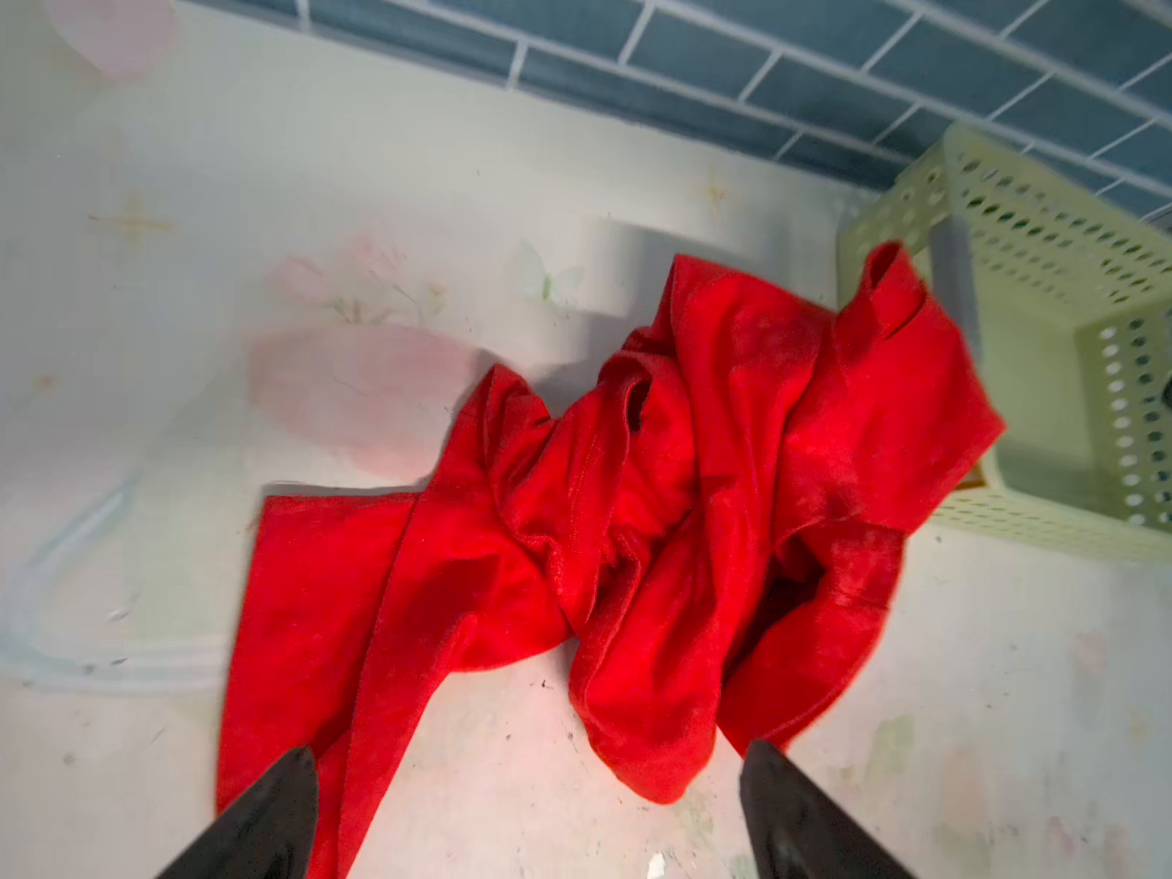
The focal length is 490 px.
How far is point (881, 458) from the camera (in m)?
0.23
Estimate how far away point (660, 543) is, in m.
0.24
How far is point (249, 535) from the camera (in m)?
0.21
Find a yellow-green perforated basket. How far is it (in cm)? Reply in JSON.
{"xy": [1098, 300], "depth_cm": 41.5}
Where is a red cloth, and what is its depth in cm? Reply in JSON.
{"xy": [688, 523], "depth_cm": 23.8}
